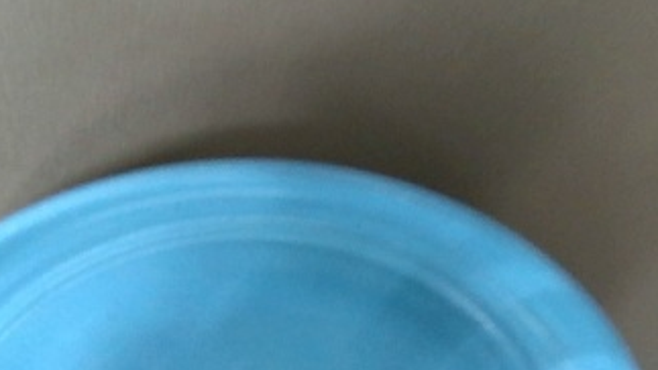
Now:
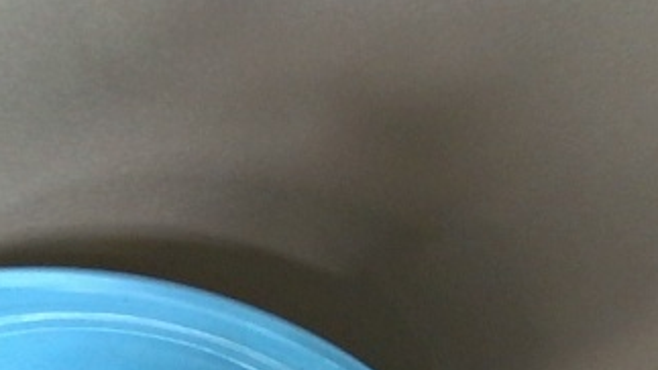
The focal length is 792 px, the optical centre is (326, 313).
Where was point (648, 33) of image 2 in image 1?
out of view
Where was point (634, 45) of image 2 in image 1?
out of view
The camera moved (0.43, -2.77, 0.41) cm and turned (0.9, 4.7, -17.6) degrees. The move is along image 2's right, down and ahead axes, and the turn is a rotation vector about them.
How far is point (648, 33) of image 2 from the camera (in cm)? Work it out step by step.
Match in image 1: out of view, so can't triangulate
Estimated depth ≈ 15.1 cm
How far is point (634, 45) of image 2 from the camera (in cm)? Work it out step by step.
Match in image 1: out of view, so can't triangulate
Estimated depth ≈ 15.2 cm
